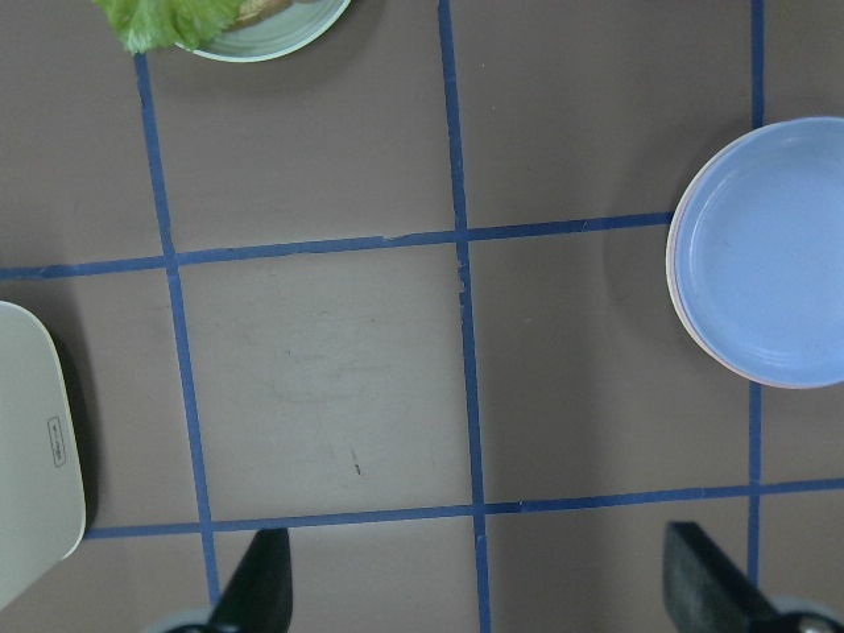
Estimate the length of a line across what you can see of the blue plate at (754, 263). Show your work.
Physical size ≈ 19.5 cm
Edge pixels: (755, 131), (755, 379)
Apparent size = 379 − 131 = 248 px
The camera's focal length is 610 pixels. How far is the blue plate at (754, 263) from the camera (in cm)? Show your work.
Depth = focal length × physical size / apparent size = 610 × 19.5 / 248 = 48.0 cm
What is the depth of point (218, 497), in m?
0.54
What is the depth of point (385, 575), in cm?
54.8
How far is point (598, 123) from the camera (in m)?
0.49
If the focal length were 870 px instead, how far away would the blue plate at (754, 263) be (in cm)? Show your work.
Depth = focal length × physical size / apparent size = 870 × 19.5 / 248 = 68.4 cm
